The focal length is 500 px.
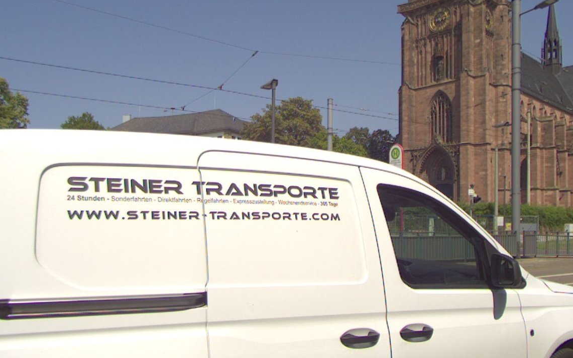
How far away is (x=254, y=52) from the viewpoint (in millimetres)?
2136

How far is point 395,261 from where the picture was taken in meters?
2.60

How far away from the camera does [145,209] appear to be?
6.26 ft

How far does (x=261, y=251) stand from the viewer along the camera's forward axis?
211 centimetres

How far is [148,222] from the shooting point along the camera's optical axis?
6.25 ft

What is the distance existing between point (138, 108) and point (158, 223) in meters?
0.43

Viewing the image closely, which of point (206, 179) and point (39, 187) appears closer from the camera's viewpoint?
point (39, 187)

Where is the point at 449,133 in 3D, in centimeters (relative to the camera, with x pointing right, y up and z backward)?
(2290, 605, -7269)

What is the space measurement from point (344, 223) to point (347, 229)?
0.05 metres

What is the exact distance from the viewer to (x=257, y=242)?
211 centimetres

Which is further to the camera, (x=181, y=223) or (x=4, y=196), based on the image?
(x=181, y=223)

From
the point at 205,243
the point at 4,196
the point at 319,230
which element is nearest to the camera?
the point at 4,196

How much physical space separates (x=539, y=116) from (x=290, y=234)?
81.6 meters

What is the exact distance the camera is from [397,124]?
78.5 m

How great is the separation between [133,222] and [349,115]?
109 centimetres

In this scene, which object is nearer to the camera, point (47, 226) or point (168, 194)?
point (47, 226)

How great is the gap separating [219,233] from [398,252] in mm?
931

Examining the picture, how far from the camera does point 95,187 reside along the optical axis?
1797mm

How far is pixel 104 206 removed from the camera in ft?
5.97

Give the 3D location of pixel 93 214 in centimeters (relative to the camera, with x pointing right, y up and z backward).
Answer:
(-72, -12, -180)

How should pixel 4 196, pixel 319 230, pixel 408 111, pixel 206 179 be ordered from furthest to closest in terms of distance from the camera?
1. pixel 408 111
2. pixel 319 230
3. pixel 206 179
4. pixel 4 196

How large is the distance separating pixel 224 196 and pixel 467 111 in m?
73.1

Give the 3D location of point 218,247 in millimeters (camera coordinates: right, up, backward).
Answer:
(-275, -265, -1962)
